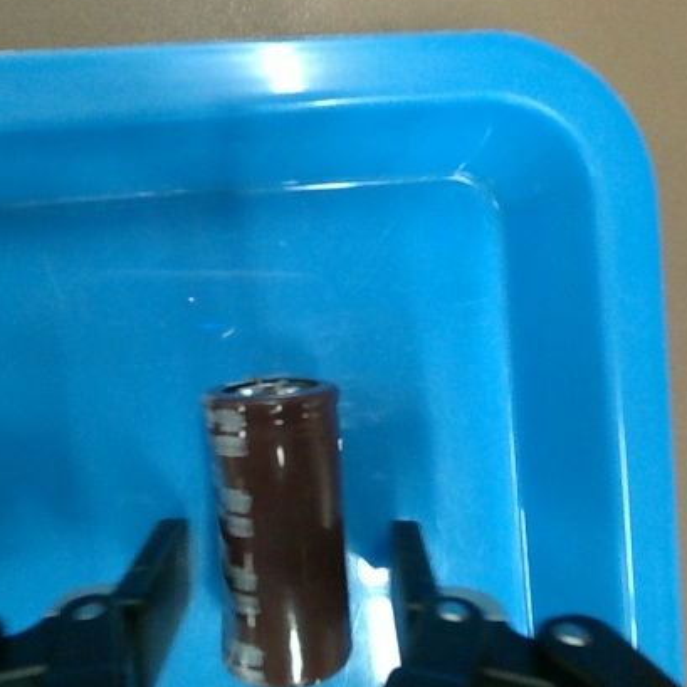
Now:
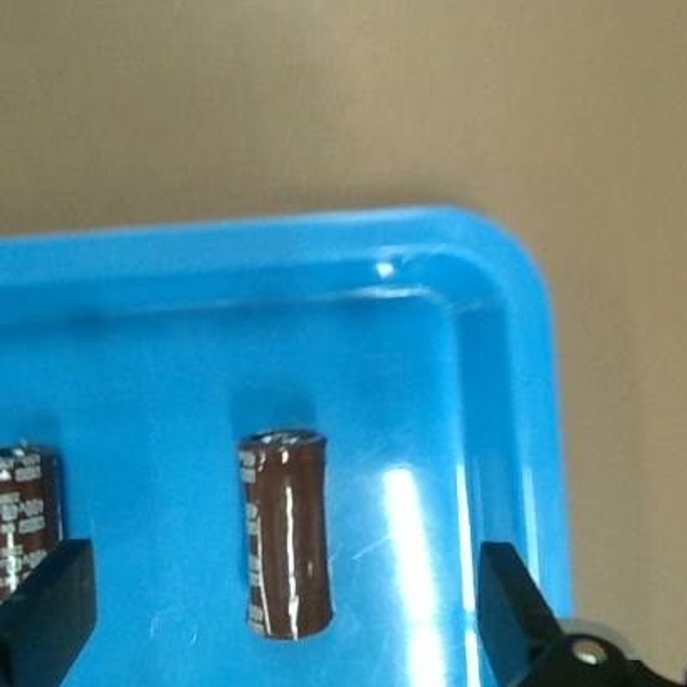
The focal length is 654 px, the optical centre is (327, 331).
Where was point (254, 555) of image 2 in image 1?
[240, 567]
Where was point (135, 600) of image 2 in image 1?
hidden
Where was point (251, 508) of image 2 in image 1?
[233, 496]
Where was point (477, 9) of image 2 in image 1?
out of view
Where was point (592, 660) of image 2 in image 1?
on the gripper
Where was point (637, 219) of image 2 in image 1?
out of view
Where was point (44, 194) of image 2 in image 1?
out of view
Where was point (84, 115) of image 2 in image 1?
out of view
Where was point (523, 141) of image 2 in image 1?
out of view
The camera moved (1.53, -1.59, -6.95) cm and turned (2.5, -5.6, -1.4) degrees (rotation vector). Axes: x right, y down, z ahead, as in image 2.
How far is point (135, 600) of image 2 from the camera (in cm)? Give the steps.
In image 1: hidden, so can't triangulate
Depth ~ 22.7 cm
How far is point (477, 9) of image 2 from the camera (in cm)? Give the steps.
In image 1: out of view, so can't triangulate
Depth ~ 23.1 cm
